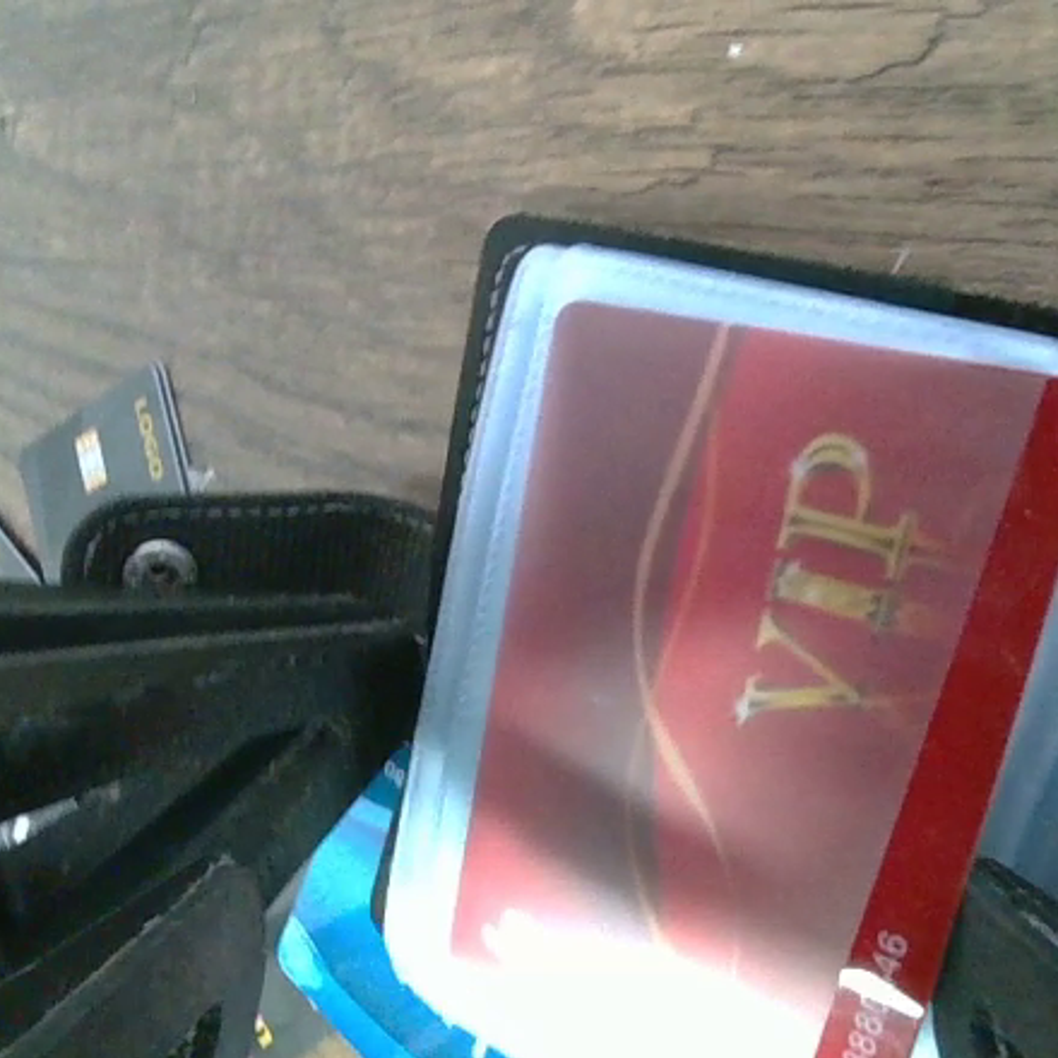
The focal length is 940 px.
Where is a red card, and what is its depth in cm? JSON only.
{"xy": [792, 542], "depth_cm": 9.0}
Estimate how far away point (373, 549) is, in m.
0.142
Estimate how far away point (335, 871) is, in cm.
15.5
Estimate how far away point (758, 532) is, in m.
0.092
